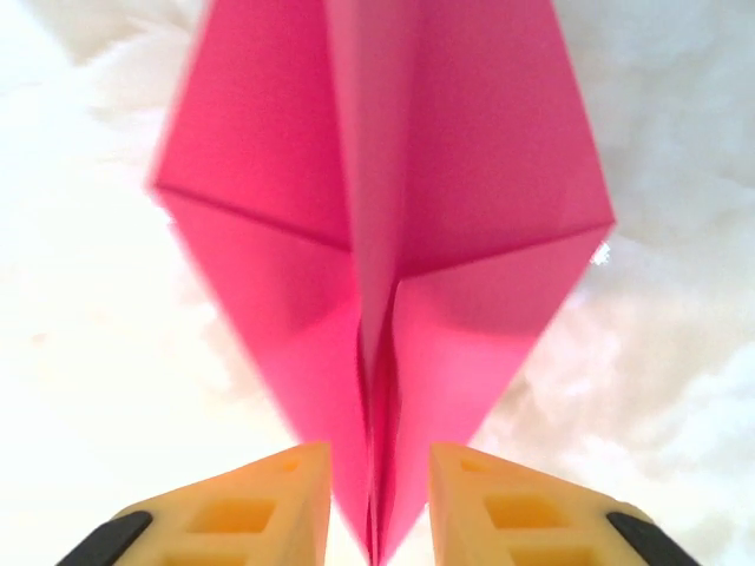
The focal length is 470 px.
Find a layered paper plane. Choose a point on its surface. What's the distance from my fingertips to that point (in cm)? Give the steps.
Where the fingertips would meet: pixel (381, 463), depth ≈ 9.3 cm
Layered paper plane: pixel (326, 223), depth ≈ 11.5 cm
Ahead = object depth - fingertip depth = 11.5 - 9.3 = 2.2 cm
Right of the fingertips ≈ -1.3 cm
Down from the fingertips ≈ -5.1 cm
Total distance = √(ahead² + right² + down²) = √(2.2² + (-1.3)² + (-5.1)²) = 5.7 cm
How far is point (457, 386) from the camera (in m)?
0.125
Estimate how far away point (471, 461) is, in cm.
8.0
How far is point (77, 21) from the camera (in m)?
0.113
